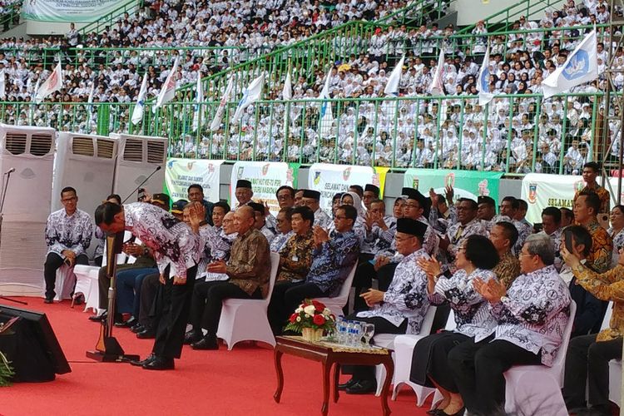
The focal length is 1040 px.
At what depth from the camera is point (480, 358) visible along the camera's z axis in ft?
22.8

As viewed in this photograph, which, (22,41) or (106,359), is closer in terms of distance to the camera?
(106,359)

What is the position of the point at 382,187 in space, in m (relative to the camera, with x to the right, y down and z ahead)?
(1.16, -0.34, 17.17)

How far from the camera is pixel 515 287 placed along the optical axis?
7.09 metres

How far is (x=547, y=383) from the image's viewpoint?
701cm

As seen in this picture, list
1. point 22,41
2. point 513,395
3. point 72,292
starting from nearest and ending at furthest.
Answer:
point 513,395
point 72,292
point 22,41

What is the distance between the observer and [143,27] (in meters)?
32.8

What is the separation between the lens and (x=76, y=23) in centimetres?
3597

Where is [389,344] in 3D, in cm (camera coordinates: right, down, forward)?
(61, 106, 814)

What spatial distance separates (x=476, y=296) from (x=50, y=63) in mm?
27360

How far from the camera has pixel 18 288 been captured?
45.6 feet

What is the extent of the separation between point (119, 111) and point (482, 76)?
11083 millimetres

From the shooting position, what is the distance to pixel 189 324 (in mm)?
11195

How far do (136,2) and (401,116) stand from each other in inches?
779

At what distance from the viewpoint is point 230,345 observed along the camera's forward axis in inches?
402

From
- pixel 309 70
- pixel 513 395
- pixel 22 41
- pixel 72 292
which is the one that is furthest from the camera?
pixel 22 41

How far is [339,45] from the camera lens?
23734 mm

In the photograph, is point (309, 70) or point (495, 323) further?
point (309, 70)

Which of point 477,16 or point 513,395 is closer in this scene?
point 513,395

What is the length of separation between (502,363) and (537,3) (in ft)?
56.6

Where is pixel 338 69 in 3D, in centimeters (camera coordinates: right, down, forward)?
(55, -289, 2172)

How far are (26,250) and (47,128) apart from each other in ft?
5.45

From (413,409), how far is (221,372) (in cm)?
195
